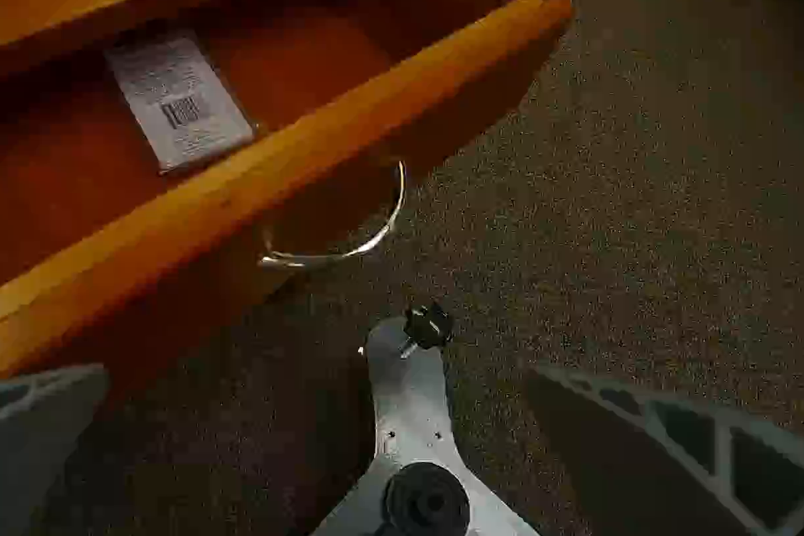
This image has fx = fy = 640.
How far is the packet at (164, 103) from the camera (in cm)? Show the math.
Real span ≈ 5.8 cm
Endpoints: (135, 119), (218, 75)
Span in the image = sqrt((218 - 135)^2 + (119 - 75)^2) = 94 px
Distance from the camera = focal length * real span / span in the image = 640 * 5.8 / 94 = 39.5 cm
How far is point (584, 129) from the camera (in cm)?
132.1
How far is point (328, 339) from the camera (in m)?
0.90
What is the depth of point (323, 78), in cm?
44.3
